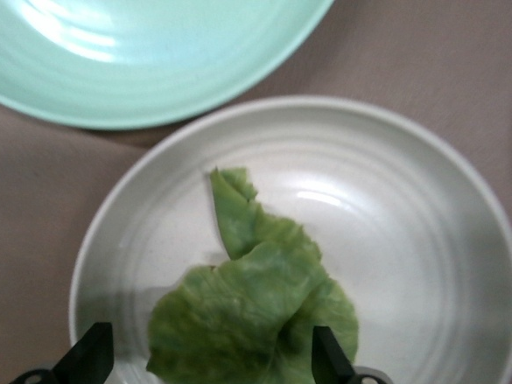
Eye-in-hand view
How much should the hand move in the plane normal to the approach direction to point right at the lettuce at (254, 332) in cm?
Answer: right by 1.9 cm, up by 1.2 cm
How much should the hand move in the plane normal to the approach direction to point right at the beige plate at (407, 219) in cm?
Answer: right by 9.2 cm, up by 6.0 cm
If I'm looking through this camera, how far away is the lettuce at (254, 332) in cm?
Answer: 14.8 cm
